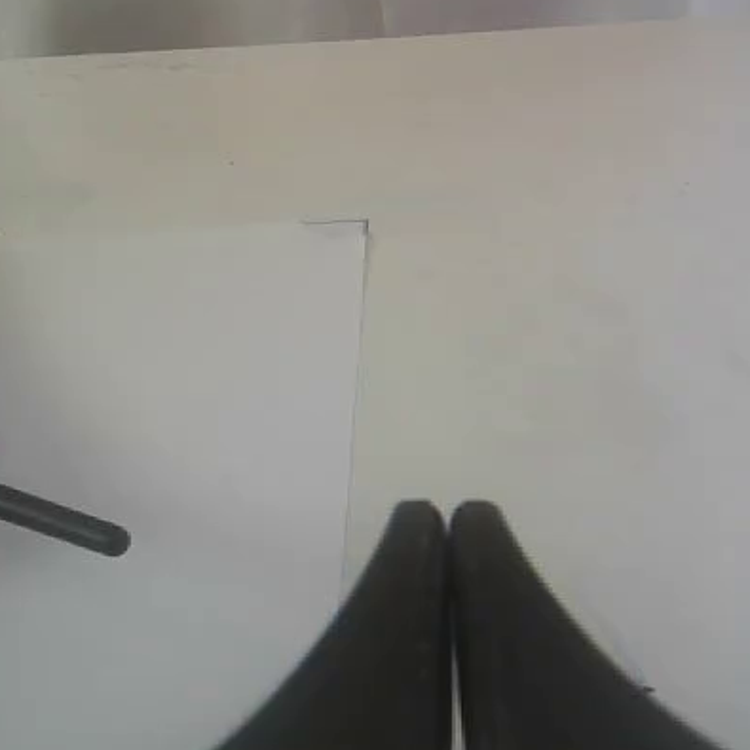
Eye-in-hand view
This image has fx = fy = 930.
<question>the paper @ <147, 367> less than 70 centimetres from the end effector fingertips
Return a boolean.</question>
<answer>True</answer>
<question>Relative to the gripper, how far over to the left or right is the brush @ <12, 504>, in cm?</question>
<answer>Left 12.1 centimetres.</answer>
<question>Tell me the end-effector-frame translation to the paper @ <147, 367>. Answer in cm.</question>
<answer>Left 12.0 centimetres; down 8.4 centimetres; forward 27.2 centimetres.</answer>
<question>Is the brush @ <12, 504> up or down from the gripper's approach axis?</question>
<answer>Down.</answer>
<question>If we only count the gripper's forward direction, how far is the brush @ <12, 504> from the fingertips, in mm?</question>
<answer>Approximately 138 millimetres.</answer>
